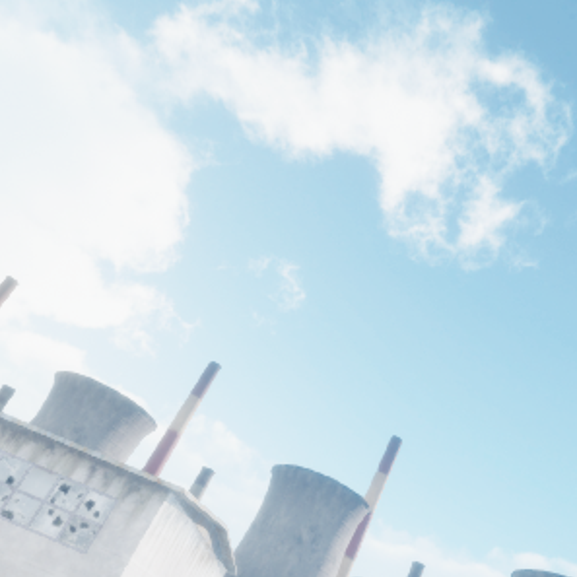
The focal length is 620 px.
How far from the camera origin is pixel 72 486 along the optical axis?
33565mm

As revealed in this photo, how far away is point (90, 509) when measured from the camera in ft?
119

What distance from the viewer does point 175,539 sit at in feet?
80.4

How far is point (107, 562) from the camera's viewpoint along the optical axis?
20707 millimetres

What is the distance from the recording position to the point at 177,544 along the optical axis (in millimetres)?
24988

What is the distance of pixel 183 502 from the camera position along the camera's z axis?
940 inches
